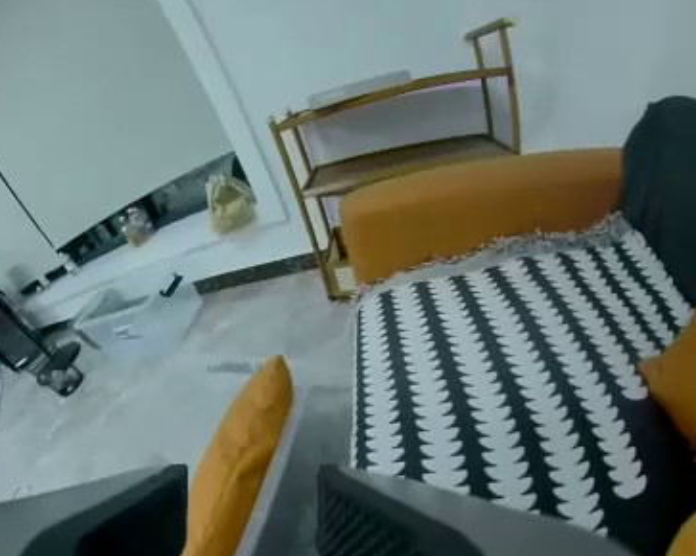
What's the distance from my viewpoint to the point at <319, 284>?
The depth is 1.34 meters.
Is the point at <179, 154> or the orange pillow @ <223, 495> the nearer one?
The orange pillow @ <223, 495> is closest.
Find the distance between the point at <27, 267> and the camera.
Its depth is about 1.55 meters.
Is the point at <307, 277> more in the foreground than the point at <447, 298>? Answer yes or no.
no
